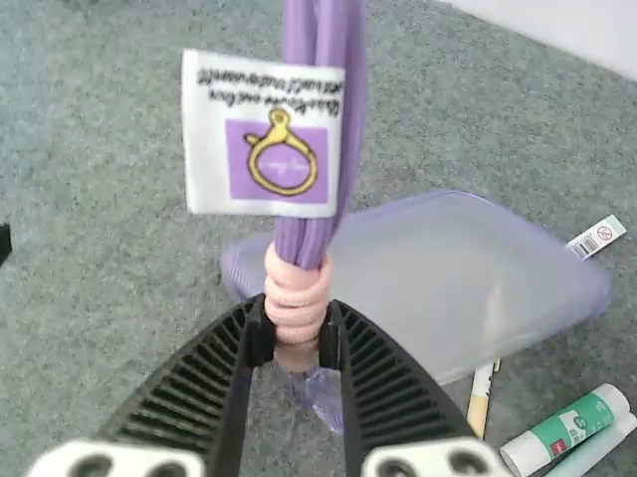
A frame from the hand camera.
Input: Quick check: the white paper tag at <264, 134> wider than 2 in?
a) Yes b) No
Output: b)
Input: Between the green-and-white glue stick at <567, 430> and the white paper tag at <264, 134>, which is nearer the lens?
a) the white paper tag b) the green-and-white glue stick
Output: a)
